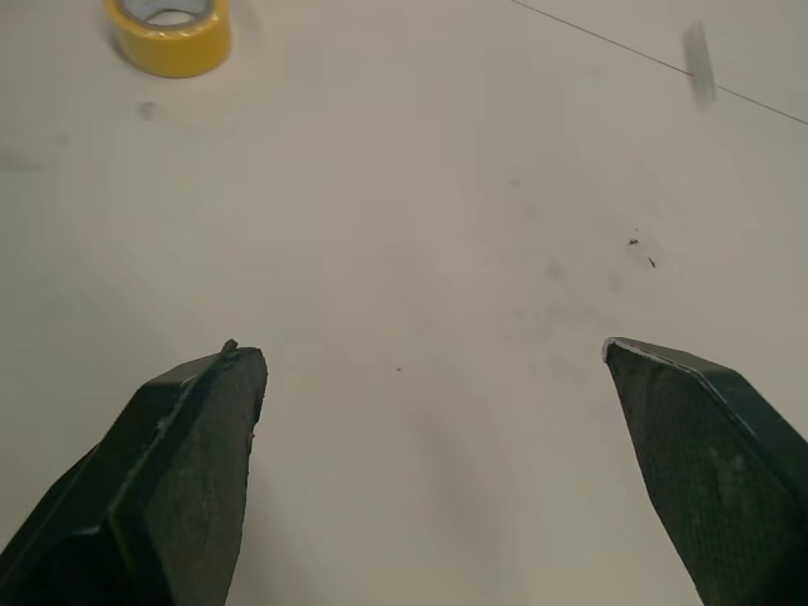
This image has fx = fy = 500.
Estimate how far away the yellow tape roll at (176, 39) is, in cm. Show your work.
Real size ≈ 4.3 cm
Edge pixels: (116, 39), (230, 39)
Size in pixels = 230 − 116 = 114 px
Depth = focal length × real size / size in pixels = 500 × 4.3 / 114 = 18.9 cm
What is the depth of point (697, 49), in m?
0.26
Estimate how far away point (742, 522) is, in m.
0.06
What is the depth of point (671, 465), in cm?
7.7
